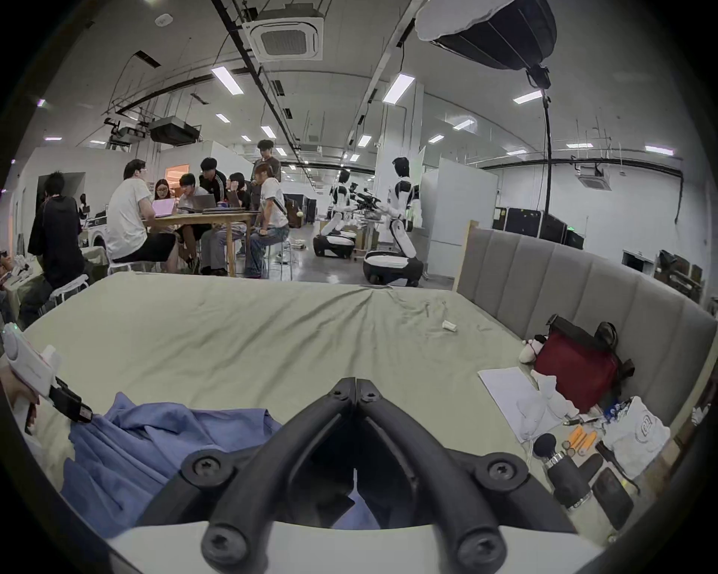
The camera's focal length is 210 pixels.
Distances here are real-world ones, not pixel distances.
Question: Compute the norm of the vector from the spot at pixel (199, 349) to the spot at pixel (439, 264). Round it.
Answer: 3.0 metres.

Question: Could you tell me how far apart the spot at pixel (315, 349) and the spot at pixel (451, 222) really are? Round it.
Answer: 2.9 metres.

Question: Camera distance of the spot at pixel (451, 222)? Round it.
Answer: 2.8 metres.

Question: Please report the distance between the lens and the spot at pixel (460, 222). Round it.
Answer: 2.8 metres.

Question: depth of the spot at pixel (307, 114)
Round it.
Answer: 6.0 metres.

